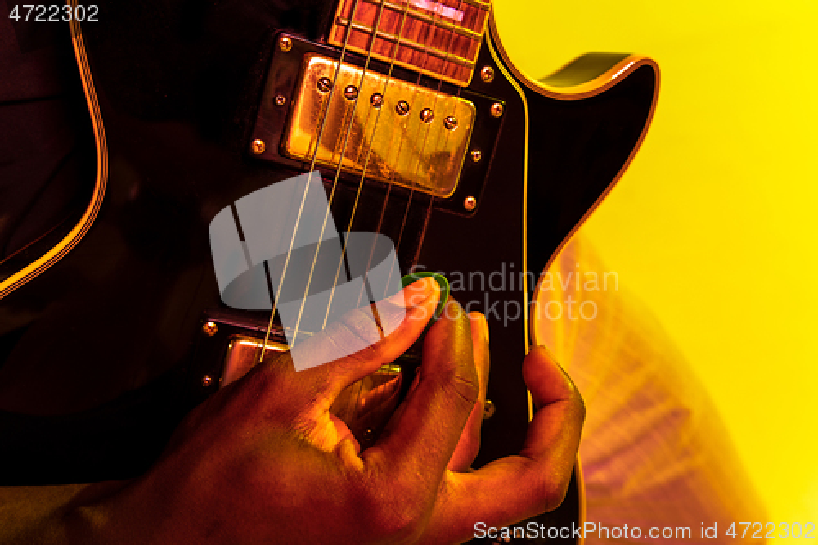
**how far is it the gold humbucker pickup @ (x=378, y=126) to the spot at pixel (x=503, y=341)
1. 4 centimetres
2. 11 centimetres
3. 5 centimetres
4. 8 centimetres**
2. 11 centimetres

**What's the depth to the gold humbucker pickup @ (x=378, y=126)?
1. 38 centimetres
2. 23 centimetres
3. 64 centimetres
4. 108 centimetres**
2. 23 centimetres

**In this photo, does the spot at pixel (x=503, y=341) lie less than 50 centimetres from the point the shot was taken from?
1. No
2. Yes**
2. Yes

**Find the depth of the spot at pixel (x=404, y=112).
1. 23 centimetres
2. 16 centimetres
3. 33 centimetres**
1. 23 centimetres

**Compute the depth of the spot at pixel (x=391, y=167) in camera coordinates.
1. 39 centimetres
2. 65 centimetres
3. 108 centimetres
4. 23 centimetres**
4. 23 centimetres

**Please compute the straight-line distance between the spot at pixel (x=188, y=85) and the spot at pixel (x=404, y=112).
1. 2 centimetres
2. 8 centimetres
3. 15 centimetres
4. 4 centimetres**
2. 8 centimetres

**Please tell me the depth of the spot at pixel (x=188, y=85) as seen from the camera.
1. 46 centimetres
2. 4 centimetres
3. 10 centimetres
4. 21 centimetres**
4. 21 centimetres

